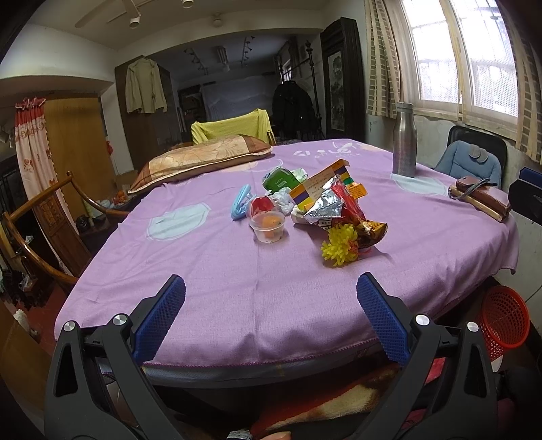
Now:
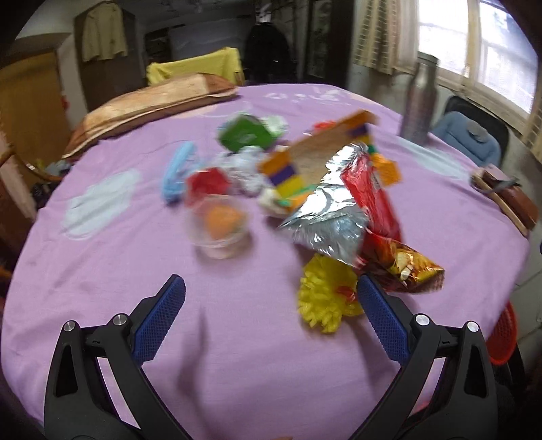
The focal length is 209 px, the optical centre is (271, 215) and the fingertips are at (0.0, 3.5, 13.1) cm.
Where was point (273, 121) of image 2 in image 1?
[299, 172]
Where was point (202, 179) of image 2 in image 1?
[259, 202]
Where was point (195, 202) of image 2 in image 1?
[255, 214]
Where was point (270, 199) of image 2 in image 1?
[296, 211]
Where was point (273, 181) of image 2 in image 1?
[296, 202]
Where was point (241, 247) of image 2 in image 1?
[281, 237]
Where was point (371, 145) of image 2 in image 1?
[349, 177]
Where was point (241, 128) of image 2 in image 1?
[279, 177]
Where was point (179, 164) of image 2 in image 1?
[241, 198]
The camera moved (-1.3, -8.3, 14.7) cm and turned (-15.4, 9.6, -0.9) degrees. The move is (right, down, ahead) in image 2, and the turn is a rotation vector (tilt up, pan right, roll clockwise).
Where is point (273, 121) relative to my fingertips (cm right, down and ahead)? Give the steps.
Same point in image 1: (299, 172)
Lens distortion: too large to triangulate
Depth ~ 30.4 cm
Right of the camera ~ 0.4 cm
Down from the camera ~ -14.9 cm
From the fingertips = (right, down, depth) - fingertips = (0.4, -14.9, 30.4) - (0.0, 3.5, 13.1) = (0.4, -18.4, 17.3) cm
Between the fingers? no
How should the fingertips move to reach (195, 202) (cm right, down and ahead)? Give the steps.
Same point in image 1: (255, 214)
Lens distortion: small
Corrected for the turn = (255, 214) rotated by (15.4, -9.6, 0.9) degrees = (218, 155)
Parallax in y = 155 - 202 = -47 px
Pixels from centre = 155 - 215 = -60 px
Depth = (focal length * move down - pixels from centre * move ahead) / parallax = (209 * (-8.3) - (-60) * 14.7) / (-47) = (-1734.7 - (-882)) / (-47) = -852.7 / (-47) = 18.1 cm
Right of the camera ~ -6.8 cm
Down from the camera ~ -1.2 cm
From the fingertips = (right, down, depth) - fingertips = (-6.8, -1.2, 18.1) - (0.0, 3.5, 13.1) = (-6.8, -4.7, 5.0) cm
Between the fingers? no
